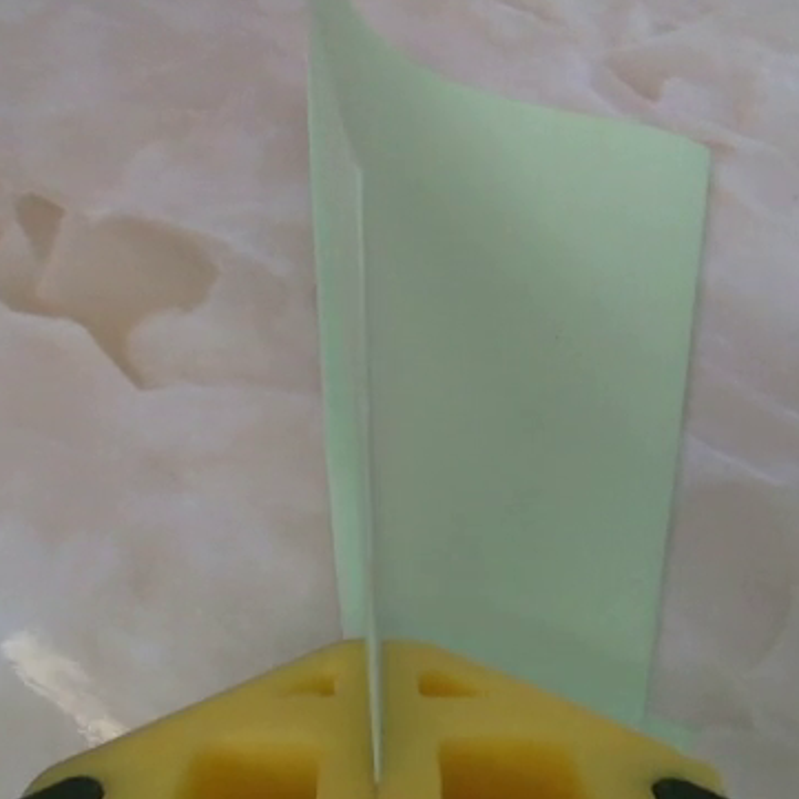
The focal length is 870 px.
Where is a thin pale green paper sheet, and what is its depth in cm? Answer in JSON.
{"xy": [507, 246], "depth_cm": 14.8}
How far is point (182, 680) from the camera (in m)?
0.109
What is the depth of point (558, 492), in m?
0.125
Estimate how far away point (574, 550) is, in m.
0.121
